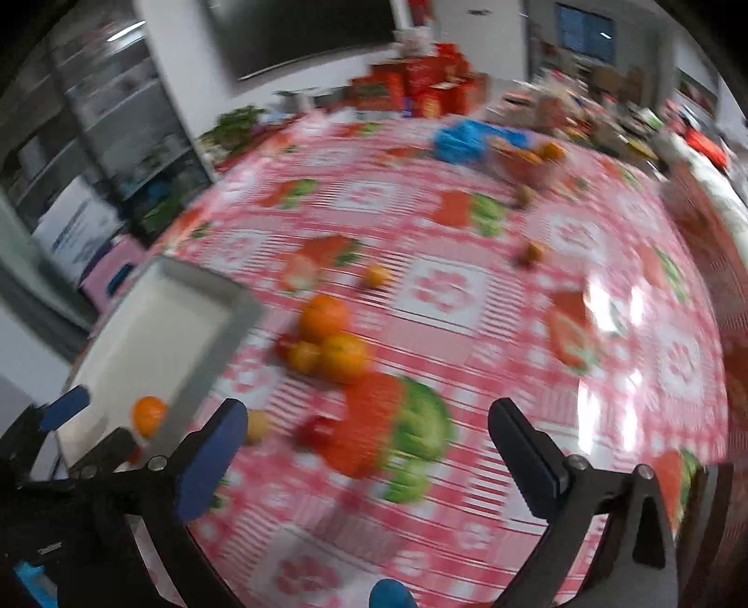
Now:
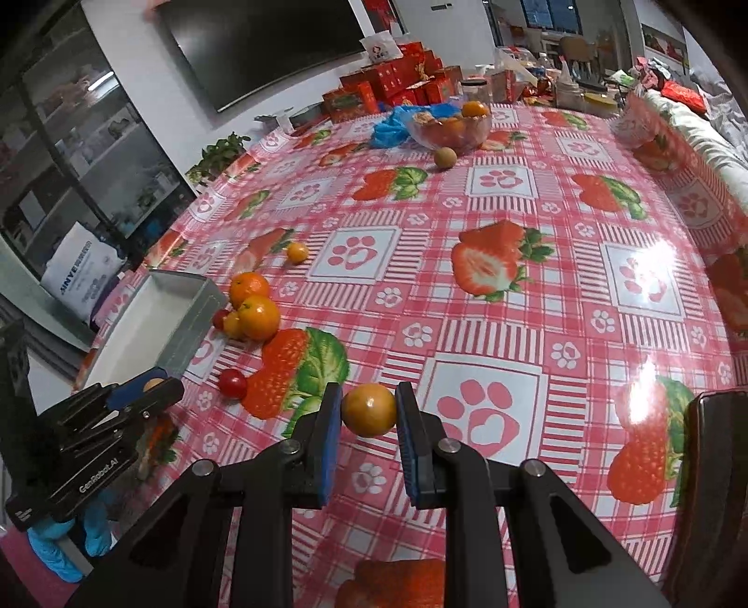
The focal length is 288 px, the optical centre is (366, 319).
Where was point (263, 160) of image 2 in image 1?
[303, 143]
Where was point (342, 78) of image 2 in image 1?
[374, 66]
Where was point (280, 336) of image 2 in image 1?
[370, 383]
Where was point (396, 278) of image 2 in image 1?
[493, 332]
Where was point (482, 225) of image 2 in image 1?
[567, 287]
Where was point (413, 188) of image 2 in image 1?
[496, 225]
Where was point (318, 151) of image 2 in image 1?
[370, 146]
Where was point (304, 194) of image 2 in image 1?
[364, 198]
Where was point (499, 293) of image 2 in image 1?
[585, 365]
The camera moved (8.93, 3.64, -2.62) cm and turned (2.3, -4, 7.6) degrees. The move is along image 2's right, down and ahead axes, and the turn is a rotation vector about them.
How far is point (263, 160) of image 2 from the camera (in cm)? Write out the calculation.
In image 1: (303, 143)
Lens distortion: too large to triangulate
Estimated depth ≈ 54.7 cm
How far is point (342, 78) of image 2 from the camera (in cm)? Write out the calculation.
In image 1: (374, 66)
Lens distortion: too large to triangulate
Estimated depth ≈ 166.4 cm
